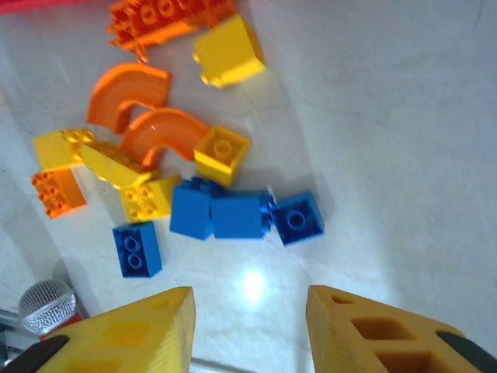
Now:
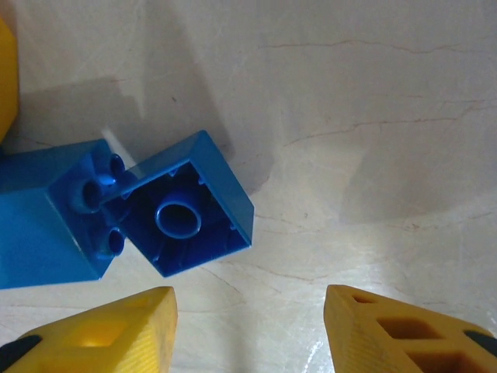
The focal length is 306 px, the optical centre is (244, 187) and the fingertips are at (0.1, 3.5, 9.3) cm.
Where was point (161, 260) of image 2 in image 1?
[285, 239]
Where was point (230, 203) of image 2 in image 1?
[318, 215]
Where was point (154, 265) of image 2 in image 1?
[281, 240]
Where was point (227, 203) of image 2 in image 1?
[317, 215]
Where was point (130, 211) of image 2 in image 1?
[276, 215]
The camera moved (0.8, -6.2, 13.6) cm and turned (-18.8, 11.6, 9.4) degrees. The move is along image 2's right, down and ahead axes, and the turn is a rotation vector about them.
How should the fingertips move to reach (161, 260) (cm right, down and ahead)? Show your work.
Match in image 1: (285, 239)
Lens distortion: small
With the camera's turn undone = (285, 239) rotated by (18.8, -11.6, -9.4) degrees = (222, 136)
Disparity in y = 136 - 260 = -124 px
Pixels from centre = 136 - 187 = -51 px
Depth = (focal length × move down - pixels from centre × move ahead) / disparity = (306 × (-6.2) - (-51) × 13.6) / (-124) = (-1897.2 - (-693.6)) / (-124) = -1203.6 / (-124) = 9.7 cm
Right of the camera = (x - centre x) × depth / focal length = (161 - 244) × 9.7 / 306 = -2.6 cm
Down from the camera = (y - centre y) × depth / focal length = (260 - 187) × 9.7 / 306 = 2.3 cm
From the fingertips = (right, down, depth) - fingertips = (-2.6, 2.3, 9.7) - (0.1, 3.5, 9.3) = (-2.7, -1.2, 0.4) cm
Is that point where the fingertips would close? maybe
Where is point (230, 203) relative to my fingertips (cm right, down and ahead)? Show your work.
Match in image 1: (318, 215)
Lens distortion: small
With the camera's turn undone = (318, 215) rotated by (18.8, -11.6, -9.4) degrees = (251, 106)
Disparity in y = 106 - 203 = -97 px
Pixels from centre = 106 - 187 = -81 px
Depth = (focal length × move down - pixels from centre × move ahead) / disparity = (306 × (-6.2) - (-81) × 13.6) / (-97) = (-1897.2 - (-1101.6)) / (-97) = -795.6 / (-97) = 8.2 cm
Right of the camera = (x - centre x) × depth / focal length = (230 - 244) × 8.2 / 306 = -0.4 cm
Down from the camera = (y - centre y) × depth / focal length = (203 - 187) × 8.2 / 306 = 0.4 cm
From the fingertips = (right, down, depth) - fingertips = (-0.4, 0.4, 8.2) - (0.1, 3.5, 9.3) = (-0.5, -3.1, -1.1) cm
Is that point where the fingertips would close? no
